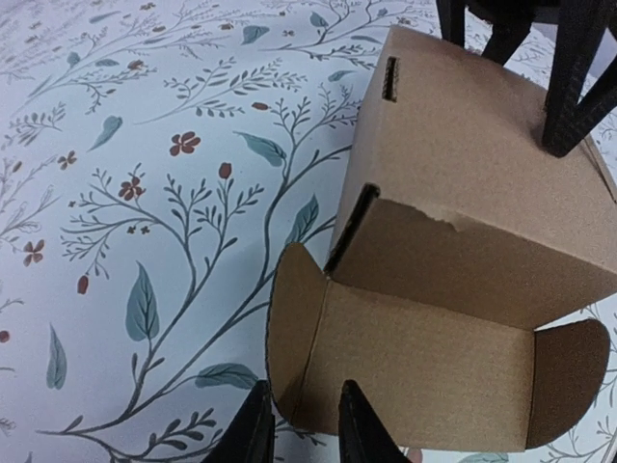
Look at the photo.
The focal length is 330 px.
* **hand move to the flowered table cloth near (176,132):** left: 69 mm / up: 64 mm / forward: 103 mm
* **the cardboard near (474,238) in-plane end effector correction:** right: 46 mm / up: 49 mm
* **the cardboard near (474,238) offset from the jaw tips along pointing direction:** 11 mm
